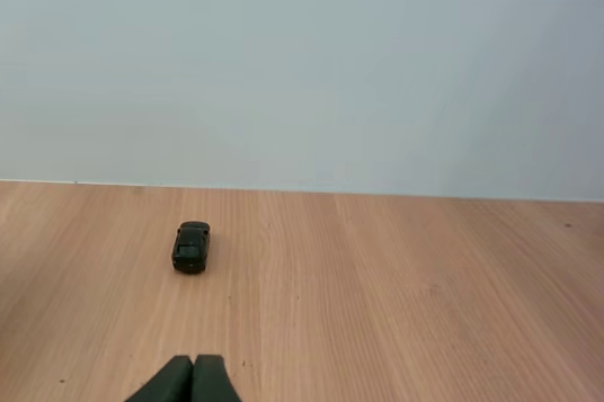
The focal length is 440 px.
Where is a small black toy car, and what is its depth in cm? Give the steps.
Location: (189, 256)
Edge pixels: (175, 244), (207, 248)
Size in the image = √((207 − 175)² + (248 − 244)²) = 32 px
Physical size ≈ 2.7 cm
Depth = focal length × physical size / size in the image = 440 × 2.7 / 32 = 37.1 cm
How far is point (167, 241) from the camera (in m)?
0.396
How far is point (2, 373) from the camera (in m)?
0.270
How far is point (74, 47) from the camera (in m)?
0.401
